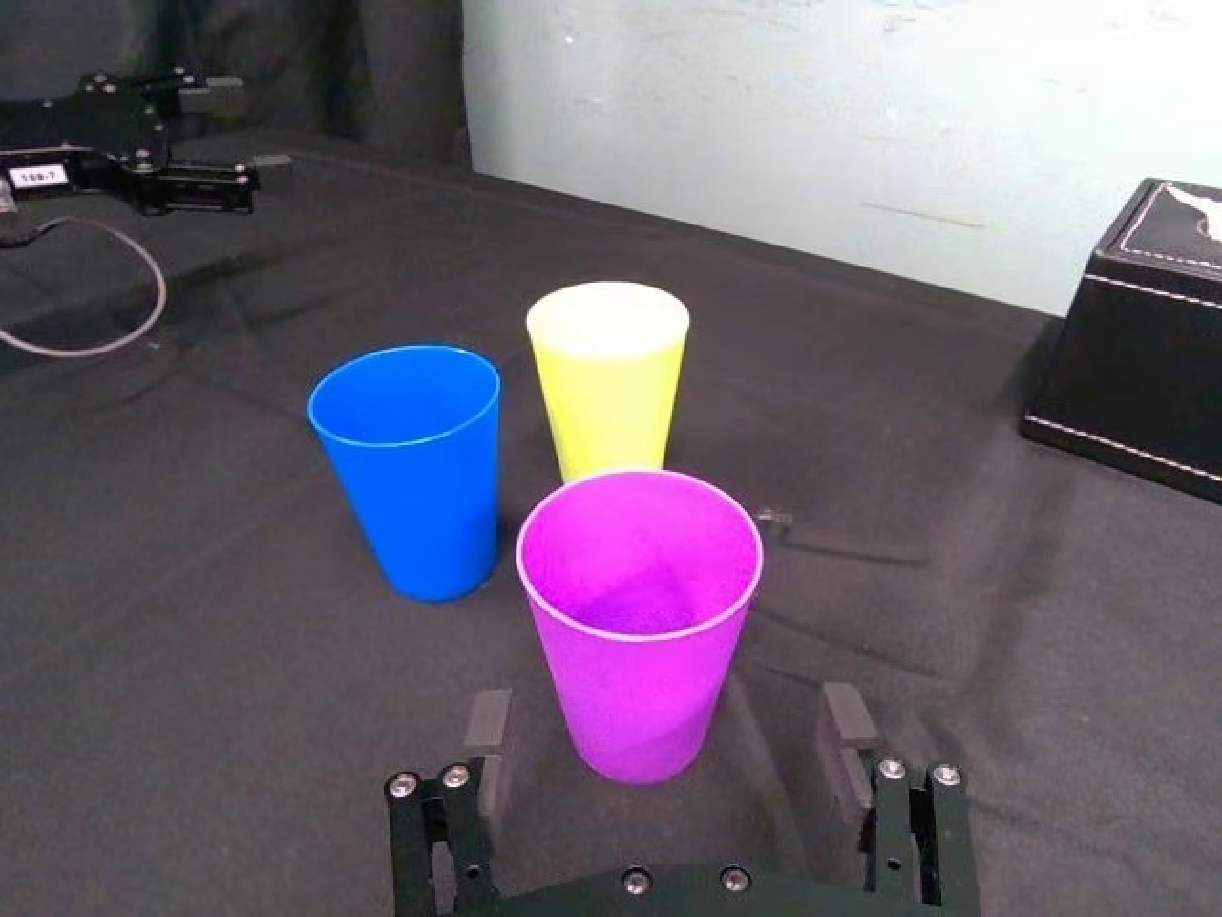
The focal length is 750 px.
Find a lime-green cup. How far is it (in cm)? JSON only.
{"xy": [606, 379], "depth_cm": 27.6}
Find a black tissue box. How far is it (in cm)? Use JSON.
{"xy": [1144, 335], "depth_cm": 31.5}
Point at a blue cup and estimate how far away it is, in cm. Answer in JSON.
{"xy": [407, 469], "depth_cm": 23.7}
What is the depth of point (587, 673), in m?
0.19
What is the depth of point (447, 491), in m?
0.25
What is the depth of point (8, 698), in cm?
25.5
